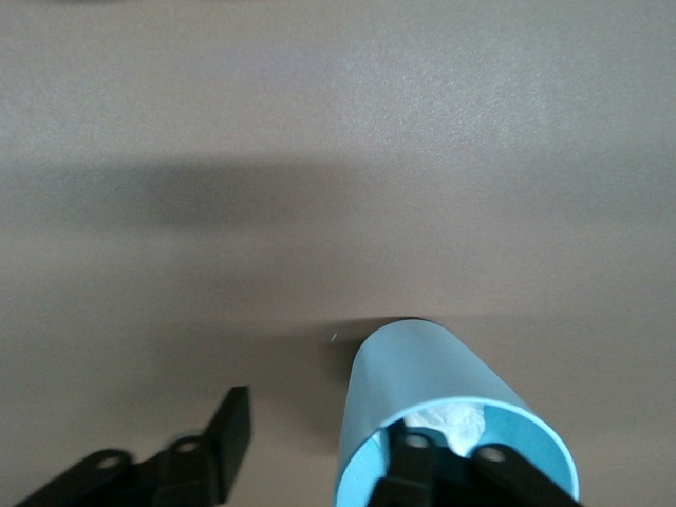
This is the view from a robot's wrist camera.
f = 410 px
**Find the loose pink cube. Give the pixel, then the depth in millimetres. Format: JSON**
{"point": null, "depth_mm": null}

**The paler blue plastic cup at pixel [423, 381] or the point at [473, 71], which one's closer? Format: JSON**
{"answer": "paler blue plastic cup at pixel [423, 381]"}

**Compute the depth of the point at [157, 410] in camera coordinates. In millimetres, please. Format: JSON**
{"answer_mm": 208}

